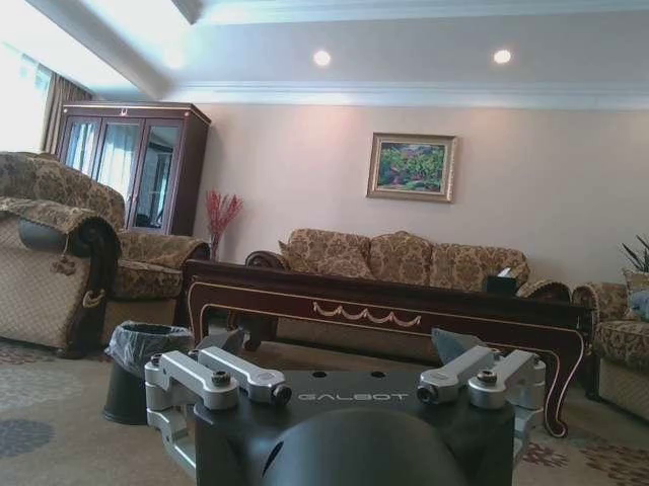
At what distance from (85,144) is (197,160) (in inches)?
48.36

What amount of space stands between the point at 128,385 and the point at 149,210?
305.2cm

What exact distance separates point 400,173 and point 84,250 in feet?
9.350

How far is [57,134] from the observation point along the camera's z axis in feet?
14.072

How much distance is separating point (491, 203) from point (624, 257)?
116.1 centimetres

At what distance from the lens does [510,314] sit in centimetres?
155.7

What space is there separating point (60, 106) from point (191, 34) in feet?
6.242

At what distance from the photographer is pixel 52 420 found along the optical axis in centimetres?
110.2

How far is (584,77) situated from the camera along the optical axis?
3439 mm

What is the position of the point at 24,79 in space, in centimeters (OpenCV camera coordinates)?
(-300.8, -170.0, 401.5)

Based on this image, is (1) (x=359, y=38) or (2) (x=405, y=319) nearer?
(2) (x=405, y=319)

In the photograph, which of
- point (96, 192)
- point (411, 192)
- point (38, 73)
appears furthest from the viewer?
point (38, 73)

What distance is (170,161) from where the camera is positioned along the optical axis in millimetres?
3959

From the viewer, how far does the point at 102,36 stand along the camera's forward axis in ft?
11.996

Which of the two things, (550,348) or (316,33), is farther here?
(316,33)

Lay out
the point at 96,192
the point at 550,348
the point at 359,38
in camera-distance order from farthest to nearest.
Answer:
the point at 359,38
the point at 96,192
the point at 550,348

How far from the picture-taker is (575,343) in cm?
150.3

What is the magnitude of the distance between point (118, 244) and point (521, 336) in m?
1.841

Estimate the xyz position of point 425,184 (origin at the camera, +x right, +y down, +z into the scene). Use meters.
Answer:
(1.001, -0.579, 3.764)

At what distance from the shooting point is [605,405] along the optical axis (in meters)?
2.090

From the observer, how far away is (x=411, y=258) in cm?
341.8

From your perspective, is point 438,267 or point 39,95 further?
point 39,95

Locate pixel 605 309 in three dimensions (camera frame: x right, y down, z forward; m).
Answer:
(1.586, 0.354, 2.180)
